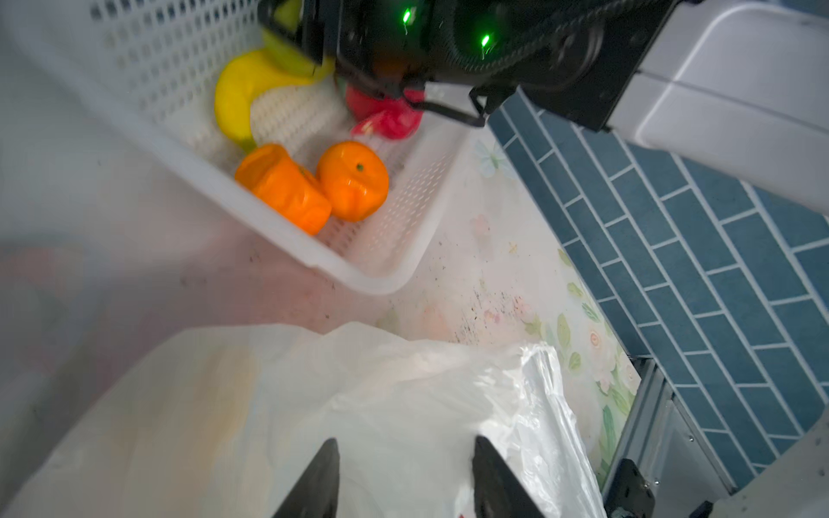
- Within the frame, could more equal-width items be lined up side by side to the right of the white basket @ (139, 56) than to its left?
= yes
- Should a planner that only sees the left half of the picture be able to grasp the white basket @ (139, 56)?
= yes
